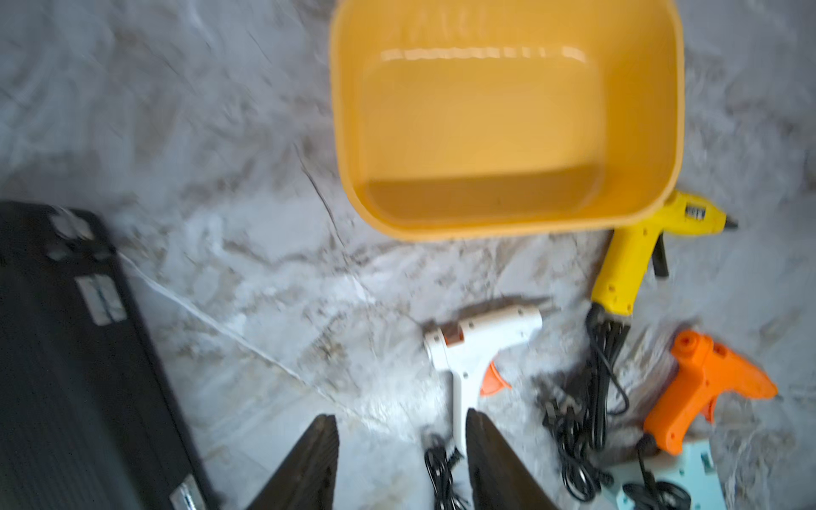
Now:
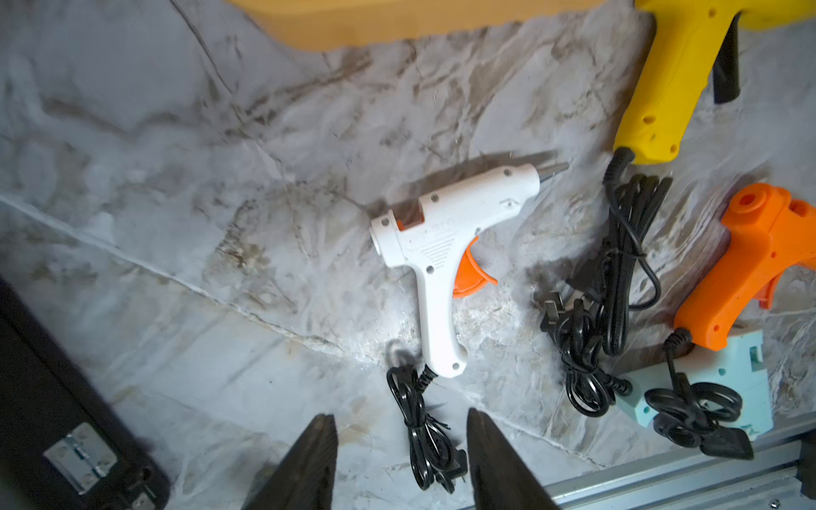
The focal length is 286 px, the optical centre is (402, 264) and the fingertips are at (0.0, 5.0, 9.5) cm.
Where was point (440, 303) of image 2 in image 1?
[471, 400]
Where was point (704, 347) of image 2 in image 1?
[666, 450]
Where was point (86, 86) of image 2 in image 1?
[253, 235]
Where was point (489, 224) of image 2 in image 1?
[507, 345]
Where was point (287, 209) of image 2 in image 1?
[366, 321]
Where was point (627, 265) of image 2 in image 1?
[603, 383]
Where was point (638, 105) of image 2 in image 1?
[604, 277]
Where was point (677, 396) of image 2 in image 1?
[646, 490]
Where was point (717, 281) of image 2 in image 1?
[670, 398]
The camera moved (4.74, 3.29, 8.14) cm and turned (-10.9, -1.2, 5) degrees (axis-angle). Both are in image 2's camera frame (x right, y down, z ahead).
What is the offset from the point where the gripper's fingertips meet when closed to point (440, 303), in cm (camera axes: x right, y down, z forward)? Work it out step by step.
Match in image 1: (471, 400)
Lens distortion: small
Corrected for the turn = (471, 400) rotated by (10.9, 1.2, -5) degrees = (481, 333)
Parallax in x = 481 - 440 = 41 px
Pixels from centre = 481 - 402 = 79 px
Depth = (focal length * move right - pixels from centre * move ahead) / parallax = (286 * 4.74 - 79 * 8.14) / 41 = (1355.64 - 643.06) / 41 = 712.58 / 41 = 17.4 cm
Right of the camera ~ 2.3 cm
Down from the camera ~ 2.2 cm
From the fingertips = (right, down, depth) - fingertips = (2.3, 2.2, 17.4) - (0.0, 5.0, 9.5) = (2.3, -2.8, 7.9) cm
Between the fingers? no
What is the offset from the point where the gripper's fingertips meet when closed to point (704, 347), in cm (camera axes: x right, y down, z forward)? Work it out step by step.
Match in image 1: (666, 450)
Lens distortion: small
Corrected for the turn = (666, 450) rotated by (10.9, 1.2, -5) degrees = (665, 362)
Parallax in x = 665 - 704 = -39 px
Pixels from centre = 665 - 402 = 263 px
Depth = (focal length * move right - pixels from centre * move ahead) / parallax = (286 * 4.74 - 263 * 8.14) / (-39) = (1355.64 - 2140.82) / (-39) = -785.18 / (-39) = 20.1 cm
Right of the camera ~ 21.3 cm
Down from the camera ~ 5.3 cm
From the fingertips = (right, down, depth) - fingertips = (21.3, 5.3, 20.1) - (0.0, 5.0, 9.5) = (21.3, 0.3, 10.6) cm
Between the fingers? no
